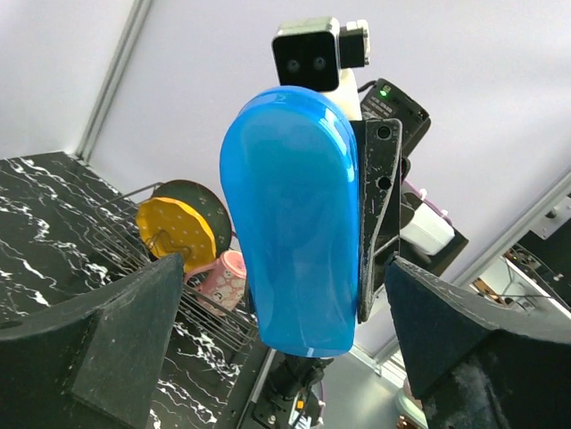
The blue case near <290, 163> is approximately 5.2 centimetres in width.
